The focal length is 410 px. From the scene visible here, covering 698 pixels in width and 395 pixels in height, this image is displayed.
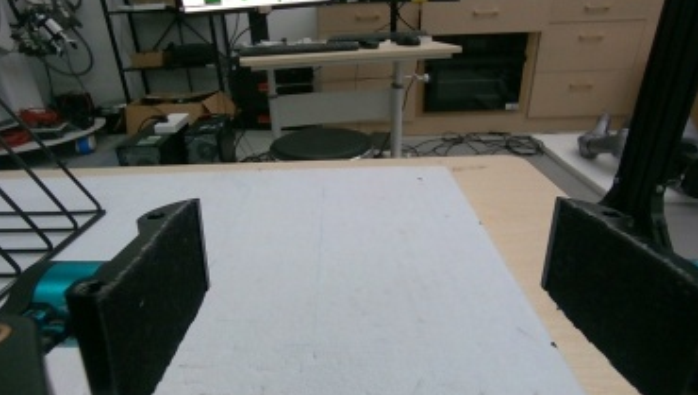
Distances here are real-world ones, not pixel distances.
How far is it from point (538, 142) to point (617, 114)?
67.4 centimetres

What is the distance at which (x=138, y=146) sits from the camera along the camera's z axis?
4.887ft

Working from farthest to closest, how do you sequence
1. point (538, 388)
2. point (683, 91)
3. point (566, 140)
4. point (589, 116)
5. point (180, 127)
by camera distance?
1. point (589, 116)
2. point (566, 140)
3. point (180, 127)
4. point (683, 91)
5. point (538, 388)

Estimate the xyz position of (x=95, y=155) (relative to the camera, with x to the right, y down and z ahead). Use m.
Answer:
(-1.596, -0.261, 2.498)

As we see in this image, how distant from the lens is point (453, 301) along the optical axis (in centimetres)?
23.7

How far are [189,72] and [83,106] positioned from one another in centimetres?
78.0

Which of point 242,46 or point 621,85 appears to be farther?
point 621,85

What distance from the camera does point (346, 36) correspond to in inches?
71.33

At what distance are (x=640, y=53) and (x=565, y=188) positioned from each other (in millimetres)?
1231

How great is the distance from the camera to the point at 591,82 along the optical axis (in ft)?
8.313

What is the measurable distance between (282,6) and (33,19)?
1832mm

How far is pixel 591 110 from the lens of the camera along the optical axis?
2.603 meters

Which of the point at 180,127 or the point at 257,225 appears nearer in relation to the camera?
the point at 257,225

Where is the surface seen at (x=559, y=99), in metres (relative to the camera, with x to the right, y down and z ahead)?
(1.292, -0.603, 2.576)

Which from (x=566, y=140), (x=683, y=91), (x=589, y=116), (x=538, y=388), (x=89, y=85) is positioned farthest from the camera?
(x=89, y=85)

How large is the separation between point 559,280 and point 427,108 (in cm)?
266.4

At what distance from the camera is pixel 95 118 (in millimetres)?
2843

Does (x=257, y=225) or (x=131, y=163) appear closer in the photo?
(x=257, y=225)

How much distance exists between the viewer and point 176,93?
3111mm

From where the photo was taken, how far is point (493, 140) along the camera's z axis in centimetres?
253.8

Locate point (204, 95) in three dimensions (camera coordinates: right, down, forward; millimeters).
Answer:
(-968, -682, 2709)

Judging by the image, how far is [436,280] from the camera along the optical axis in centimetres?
25.6

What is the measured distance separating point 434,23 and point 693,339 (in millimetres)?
2552
